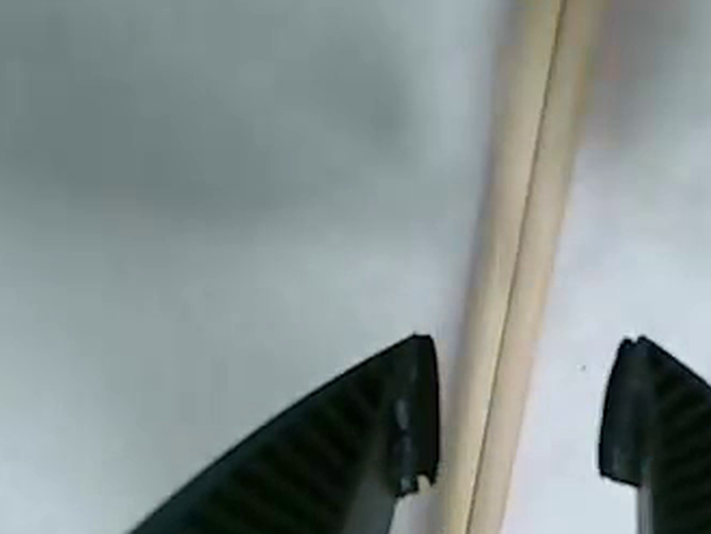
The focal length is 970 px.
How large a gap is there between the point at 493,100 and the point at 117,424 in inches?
3.41

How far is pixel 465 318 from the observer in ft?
0.493

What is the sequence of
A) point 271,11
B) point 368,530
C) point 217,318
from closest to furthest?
point 368,530 → point 271,11 → point 217,318

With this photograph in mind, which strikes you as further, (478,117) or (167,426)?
(167,426)

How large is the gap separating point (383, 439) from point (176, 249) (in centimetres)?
5.2

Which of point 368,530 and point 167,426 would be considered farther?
point 167,426

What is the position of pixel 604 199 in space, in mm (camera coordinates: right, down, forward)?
(35, -10, 136)

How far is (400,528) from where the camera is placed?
0.580 feet

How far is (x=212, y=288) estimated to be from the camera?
15.5 centimetres

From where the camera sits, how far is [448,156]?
13.7cm

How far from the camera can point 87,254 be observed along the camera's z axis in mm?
156

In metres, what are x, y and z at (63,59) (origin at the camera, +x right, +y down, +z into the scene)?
(-0.039, -0.028, 0.140)

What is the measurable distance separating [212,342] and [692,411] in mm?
80

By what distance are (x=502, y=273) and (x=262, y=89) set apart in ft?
0.143

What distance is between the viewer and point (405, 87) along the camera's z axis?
0.436 feet

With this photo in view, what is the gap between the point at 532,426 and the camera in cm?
15.9

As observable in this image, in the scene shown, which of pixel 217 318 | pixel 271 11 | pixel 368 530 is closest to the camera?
pixel 368 530

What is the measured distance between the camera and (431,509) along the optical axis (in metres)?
0.173

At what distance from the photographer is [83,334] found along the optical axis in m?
0.164

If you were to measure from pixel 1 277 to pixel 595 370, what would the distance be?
0.093 metres

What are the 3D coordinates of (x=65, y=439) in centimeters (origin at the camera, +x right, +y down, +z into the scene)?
(-4.9, 2.9, 17.7)

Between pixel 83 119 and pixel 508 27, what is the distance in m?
0.061
